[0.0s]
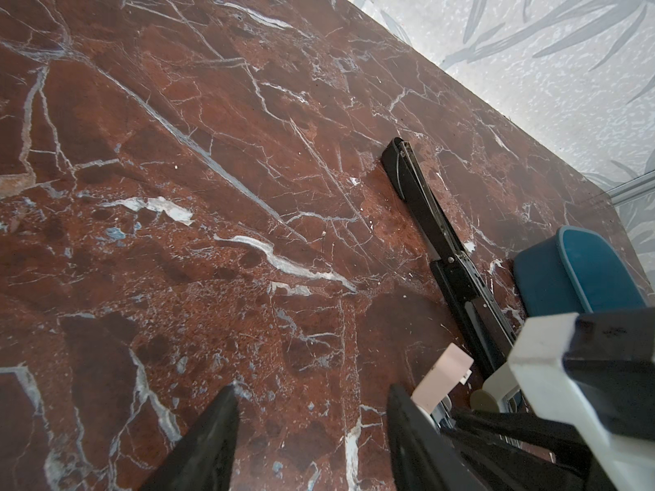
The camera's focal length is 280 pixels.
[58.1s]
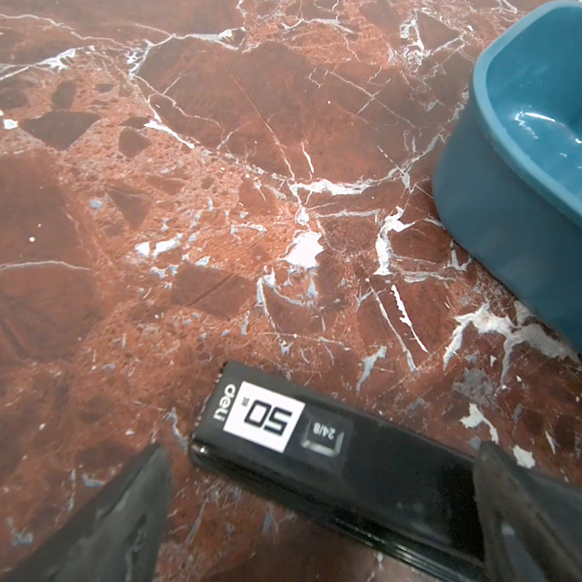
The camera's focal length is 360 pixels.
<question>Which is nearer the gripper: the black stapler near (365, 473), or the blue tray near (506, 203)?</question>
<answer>black stapler</answer>
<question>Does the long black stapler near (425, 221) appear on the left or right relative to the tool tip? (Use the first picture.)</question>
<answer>right</answer>
